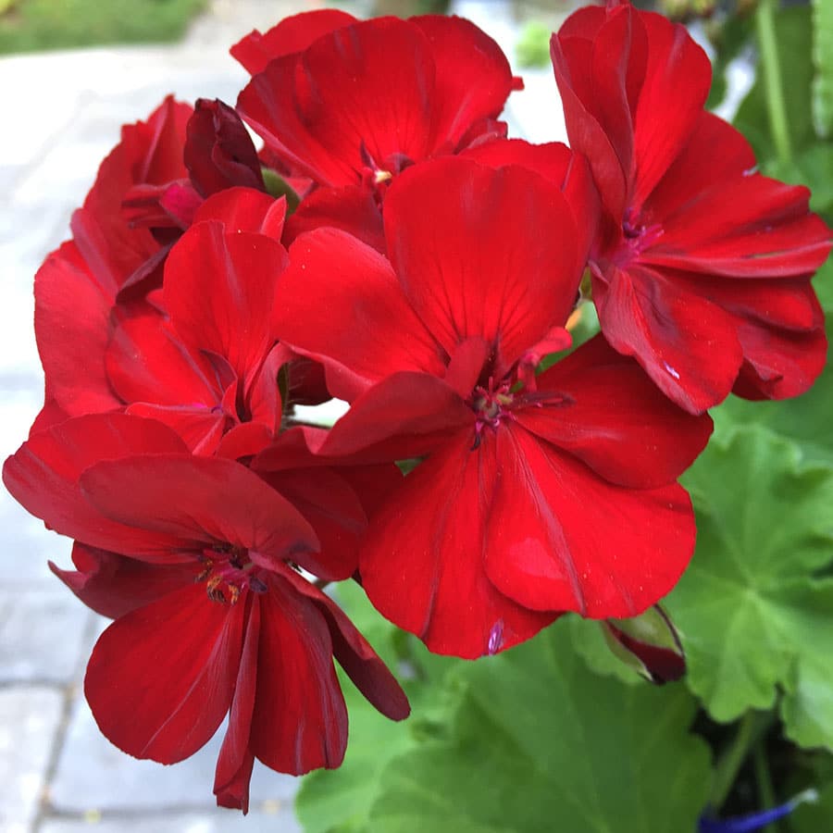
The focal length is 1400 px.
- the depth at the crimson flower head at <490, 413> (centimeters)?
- 15.7 centimeters
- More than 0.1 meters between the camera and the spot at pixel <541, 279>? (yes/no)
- Yes
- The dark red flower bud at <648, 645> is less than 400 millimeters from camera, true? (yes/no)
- Yes
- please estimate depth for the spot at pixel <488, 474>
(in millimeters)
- 156 millimeters
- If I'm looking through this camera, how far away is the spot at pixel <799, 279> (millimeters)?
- 170 millimeters
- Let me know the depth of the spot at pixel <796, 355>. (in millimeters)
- 168 millimeters
